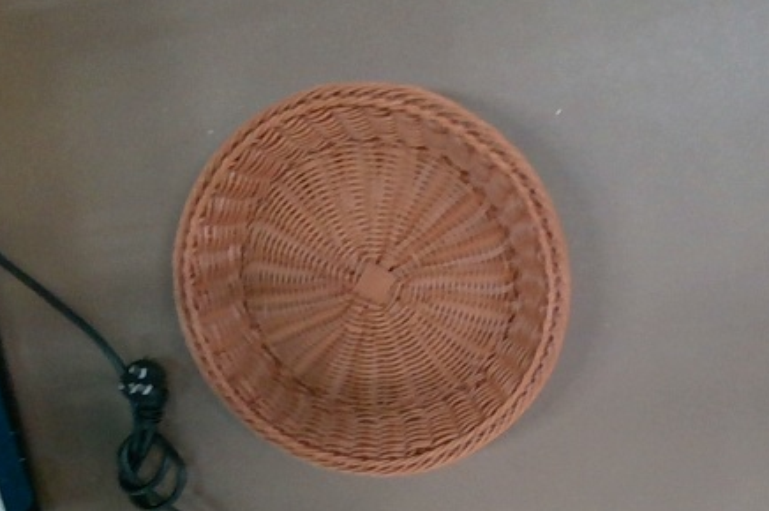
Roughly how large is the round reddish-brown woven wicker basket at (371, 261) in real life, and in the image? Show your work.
Real size ~ 28.9 cm
Edges: (207, 168), (539, 389)
Size in pixels = sqrt((539 - 207)**2 + (389 - 168)**2) = 399 px
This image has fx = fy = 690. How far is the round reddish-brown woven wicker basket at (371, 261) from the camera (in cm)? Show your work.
Distance from the camera = focal length * real size / size in pixels = 690 * 28.9 / 399 = 50.0 cm
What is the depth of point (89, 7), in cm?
50.8
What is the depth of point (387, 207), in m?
0.521
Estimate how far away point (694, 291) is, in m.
0.541
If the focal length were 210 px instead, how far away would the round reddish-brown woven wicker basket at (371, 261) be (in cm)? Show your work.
Distance from the camera = focal length * real size / size in pixels = 210 * 28.9 / 399 = 15.2 cm
